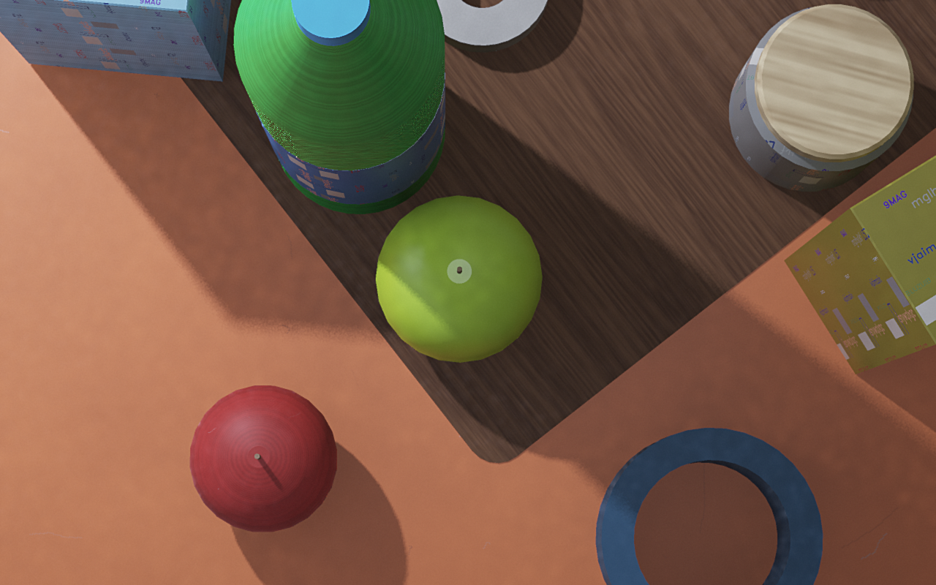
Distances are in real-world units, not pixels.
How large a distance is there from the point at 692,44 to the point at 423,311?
0.21 metres

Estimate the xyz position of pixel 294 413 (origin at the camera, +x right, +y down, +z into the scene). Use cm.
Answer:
(-8.4, 5.8, 119.4)

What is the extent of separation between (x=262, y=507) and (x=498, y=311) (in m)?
0.15

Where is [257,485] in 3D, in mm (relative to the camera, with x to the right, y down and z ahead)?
(-100, 92, 1182)

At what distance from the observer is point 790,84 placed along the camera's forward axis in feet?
3.83

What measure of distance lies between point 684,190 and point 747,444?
0.14 meters

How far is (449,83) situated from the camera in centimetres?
126.6

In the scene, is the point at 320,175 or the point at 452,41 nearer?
the point at 320,175

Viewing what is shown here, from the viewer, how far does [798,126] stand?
1.17m

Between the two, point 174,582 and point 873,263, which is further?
point 174,582

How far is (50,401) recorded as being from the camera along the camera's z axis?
125.0 centimetres

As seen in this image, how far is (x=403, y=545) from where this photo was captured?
4.083 ft

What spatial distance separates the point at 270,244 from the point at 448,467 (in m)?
0.14

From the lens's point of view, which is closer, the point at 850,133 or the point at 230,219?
the point at 850,133

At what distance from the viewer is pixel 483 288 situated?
1182mm

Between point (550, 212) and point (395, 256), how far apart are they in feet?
0.34

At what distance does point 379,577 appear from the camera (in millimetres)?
1243

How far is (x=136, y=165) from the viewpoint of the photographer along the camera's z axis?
1.26 metres

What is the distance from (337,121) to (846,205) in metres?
0.35

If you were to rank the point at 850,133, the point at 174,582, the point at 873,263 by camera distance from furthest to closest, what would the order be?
1. the point at 174,582
2. the point at 850,133
3. the point at 873,263

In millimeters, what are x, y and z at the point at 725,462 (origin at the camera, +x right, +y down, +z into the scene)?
(126, 83, 1213)

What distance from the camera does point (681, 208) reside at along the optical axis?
1.26 m

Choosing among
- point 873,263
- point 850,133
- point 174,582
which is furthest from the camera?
point 174,582
